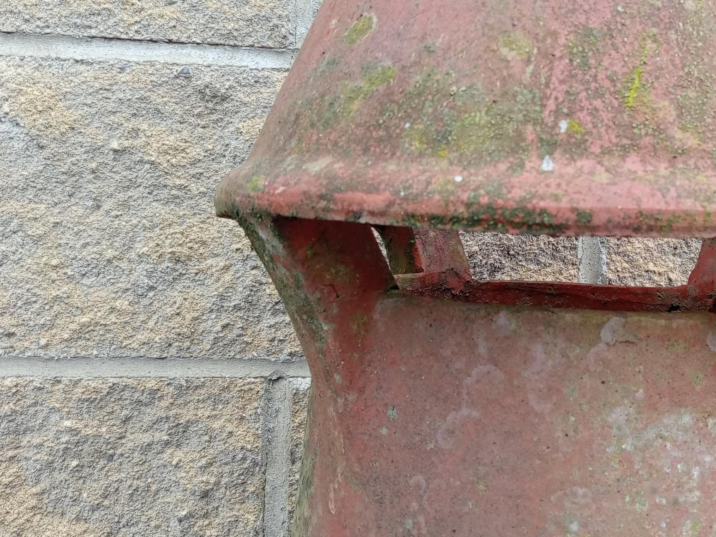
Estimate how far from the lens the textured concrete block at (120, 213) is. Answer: 882 millimeters
